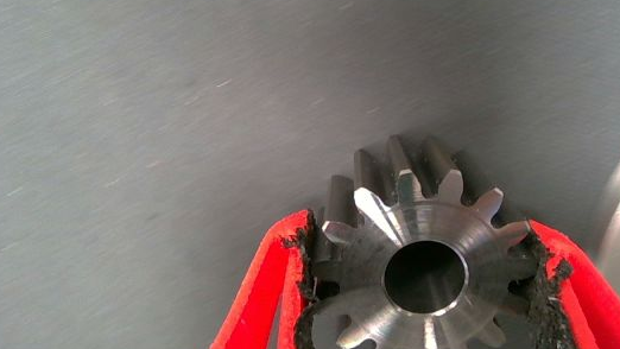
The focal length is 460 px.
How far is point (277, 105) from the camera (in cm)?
10.1
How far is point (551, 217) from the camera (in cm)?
10.9
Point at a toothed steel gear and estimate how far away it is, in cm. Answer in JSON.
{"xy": [421, 264], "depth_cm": 8.5}
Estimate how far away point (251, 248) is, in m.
0.107
